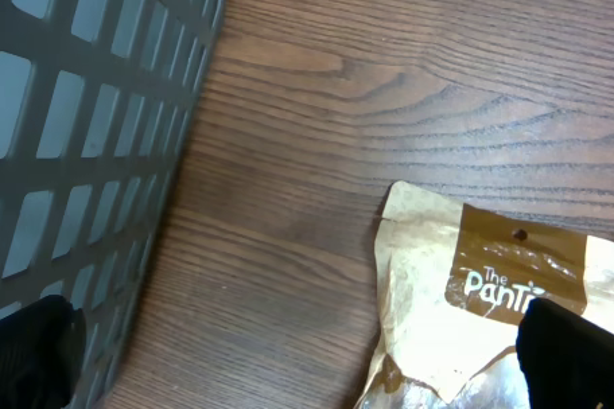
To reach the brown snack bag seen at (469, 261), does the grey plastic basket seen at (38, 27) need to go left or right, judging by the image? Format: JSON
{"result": "right"}
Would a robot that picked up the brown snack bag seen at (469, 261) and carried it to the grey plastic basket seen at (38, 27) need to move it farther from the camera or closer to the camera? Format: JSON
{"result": "closer"}
